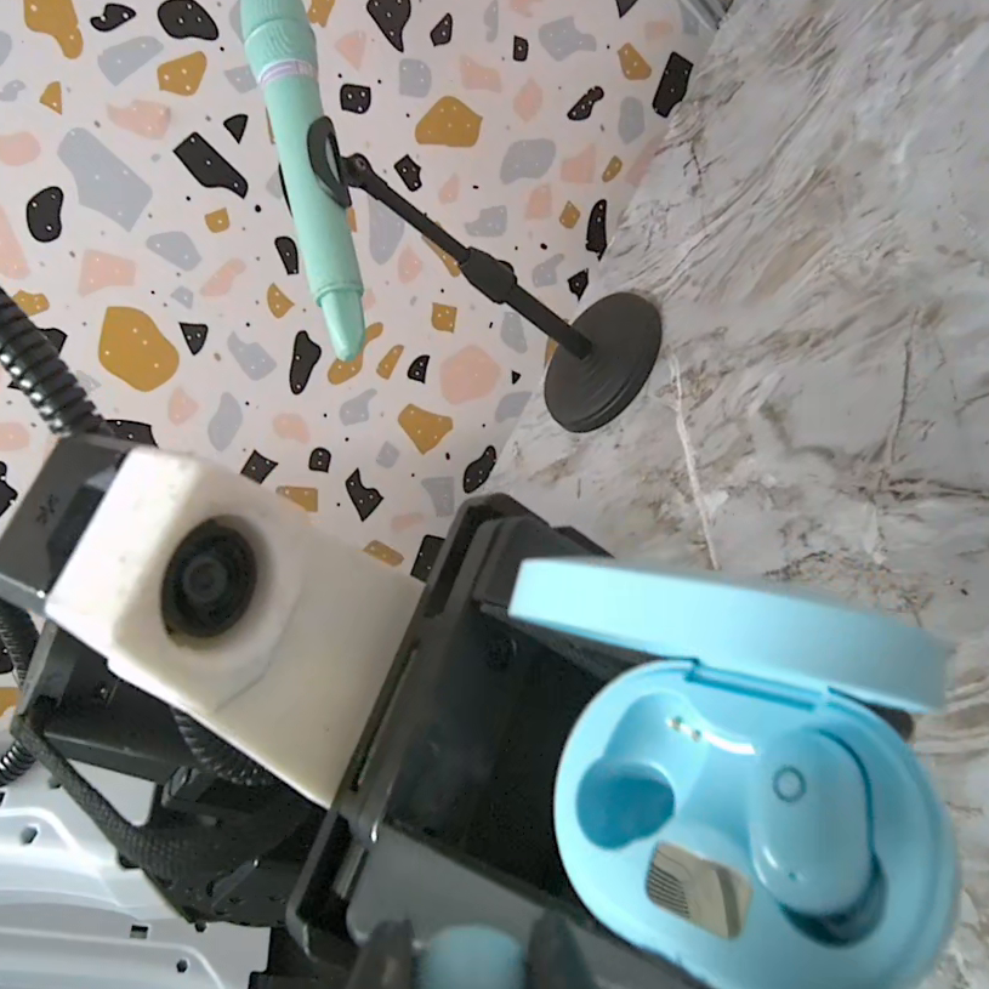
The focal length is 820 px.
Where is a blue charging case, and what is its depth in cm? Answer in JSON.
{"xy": [751, 826], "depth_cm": 10.7}
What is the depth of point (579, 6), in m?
0.749
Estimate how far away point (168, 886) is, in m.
0.272
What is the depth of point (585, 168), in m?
0.792
